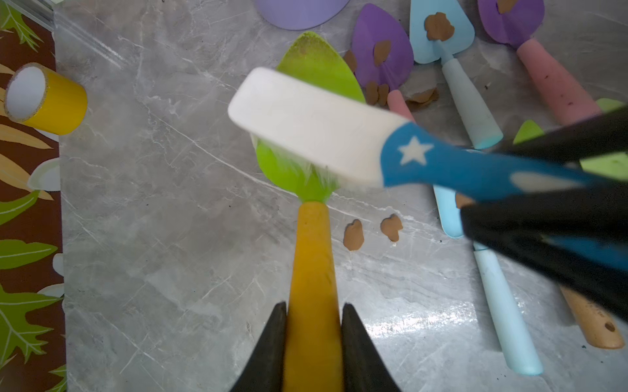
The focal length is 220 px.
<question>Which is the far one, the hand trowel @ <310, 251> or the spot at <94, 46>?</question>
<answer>spot at <94, 46></answer>
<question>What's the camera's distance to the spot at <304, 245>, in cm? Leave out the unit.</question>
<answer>10.0</answer>
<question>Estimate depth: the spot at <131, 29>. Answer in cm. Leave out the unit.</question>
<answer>37.1</answer>
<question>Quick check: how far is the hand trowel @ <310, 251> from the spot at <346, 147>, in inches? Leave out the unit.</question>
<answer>1.8</answer>
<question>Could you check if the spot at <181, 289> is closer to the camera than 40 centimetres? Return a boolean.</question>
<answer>true</answer>
